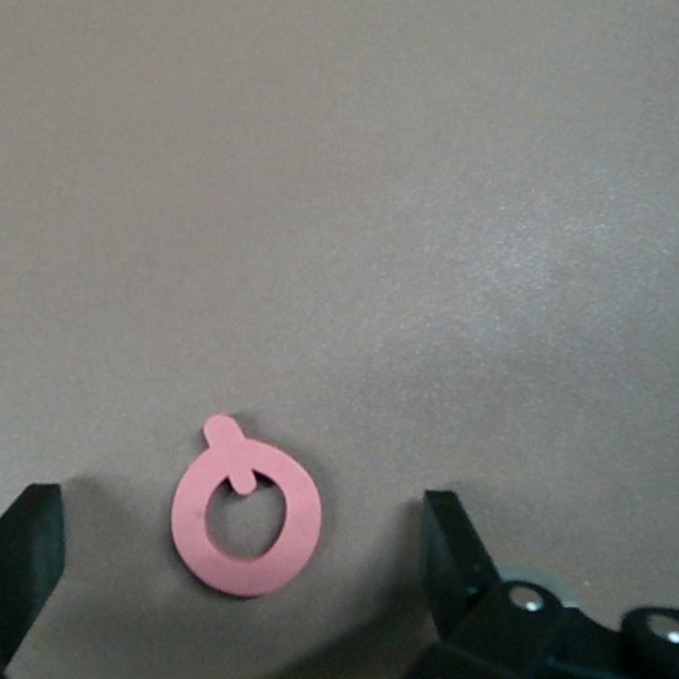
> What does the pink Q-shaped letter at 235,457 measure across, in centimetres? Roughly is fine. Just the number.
3
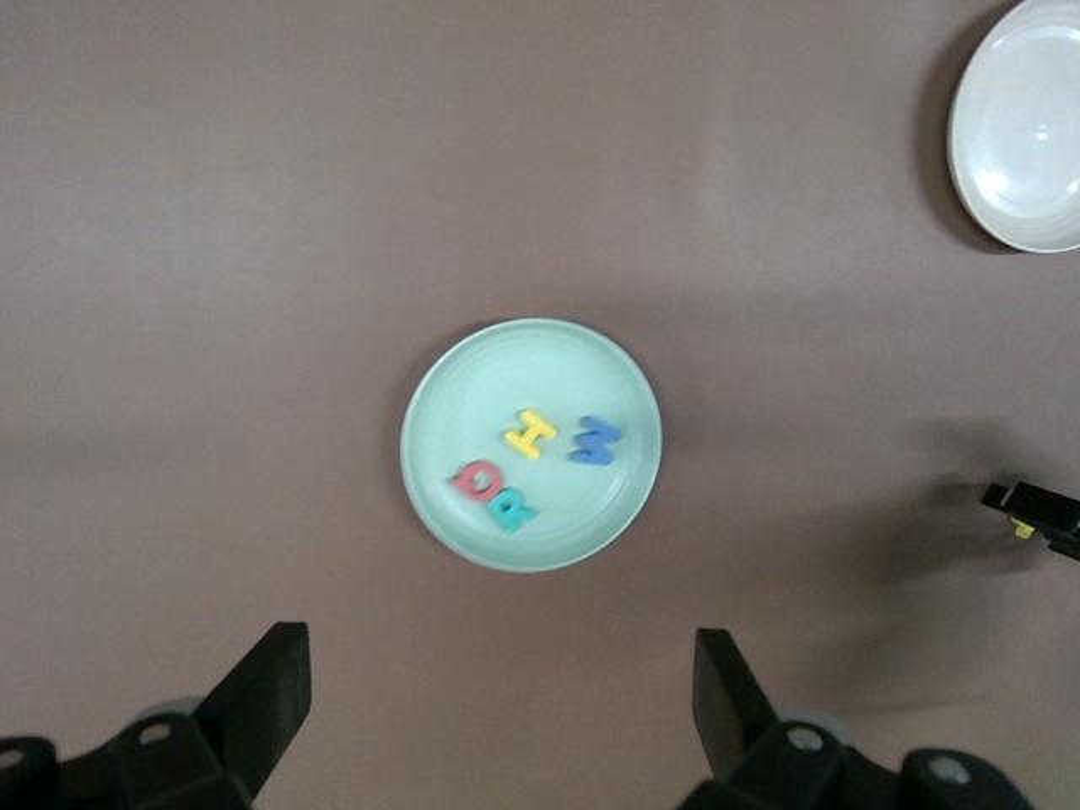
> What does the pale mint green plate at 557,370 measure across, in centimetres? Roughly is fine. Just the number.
20
